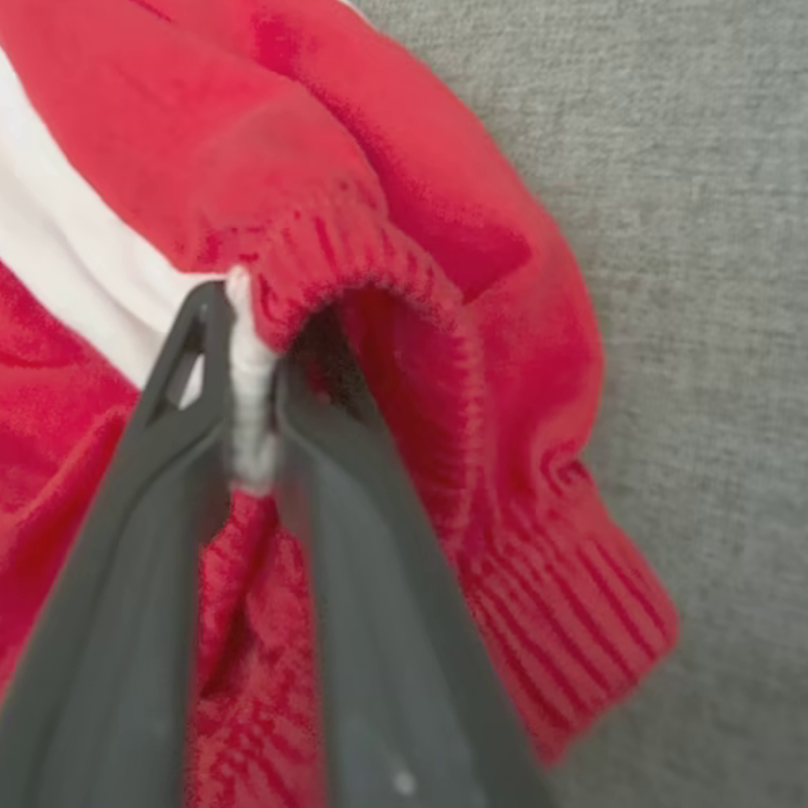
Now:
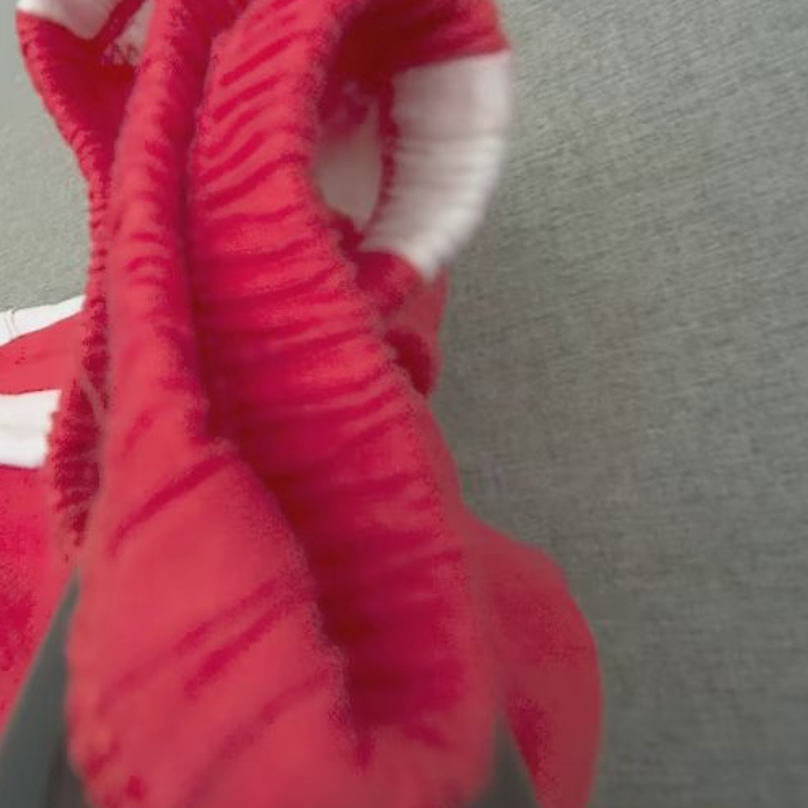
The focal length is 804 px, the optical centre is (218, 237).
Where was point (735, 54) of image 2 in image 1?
out of view
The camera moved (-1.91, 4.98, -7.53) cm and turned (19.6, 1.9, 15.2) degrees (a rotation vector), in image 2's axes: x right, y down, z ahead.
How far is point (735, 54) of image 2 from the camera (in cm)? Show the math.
Match in image 1: out of view, so can't triangulate
Depth by eye ≈ 17.0 cm
